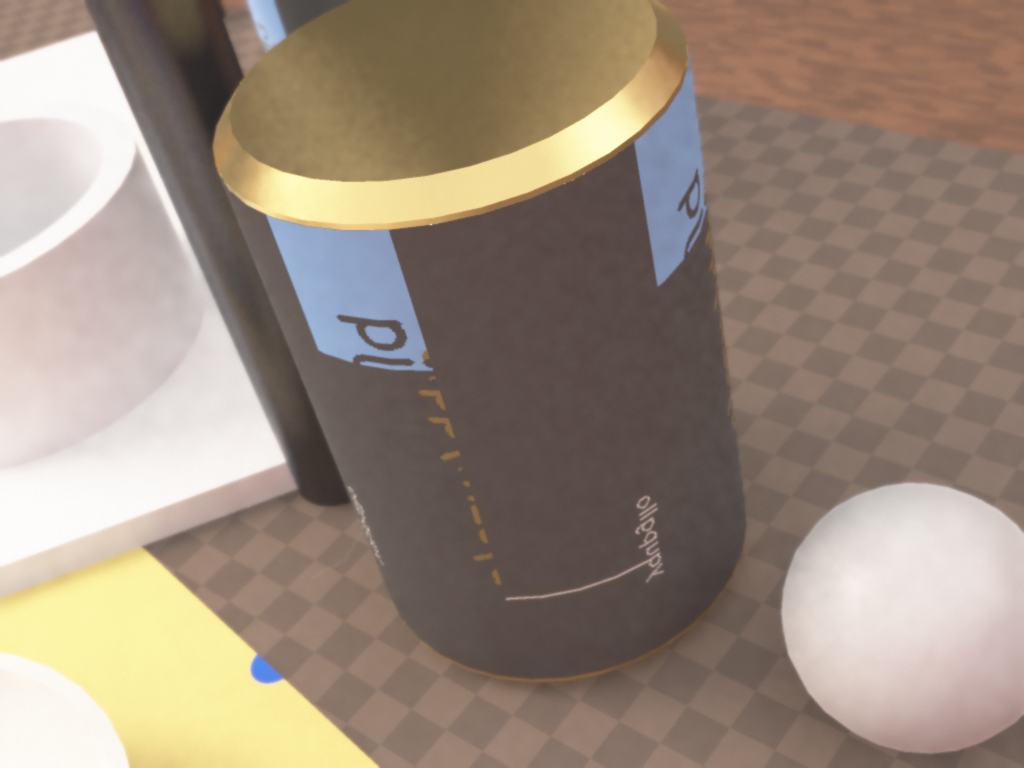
Query: Camera distance of the surface at column 923, row 548? No need to be exact.
Result: It's about 8 inches away.
Query: which is nearer, the ball near column 911, row 617 or the surface at column 76, row 73
Result: Looks like the ball near column 911, row 617.
Query: Is it the surface at column 31, row 449 or the can near column 503, row 315 that's farther from the camera?
Result: The surface at column 31, row 449 is farther.
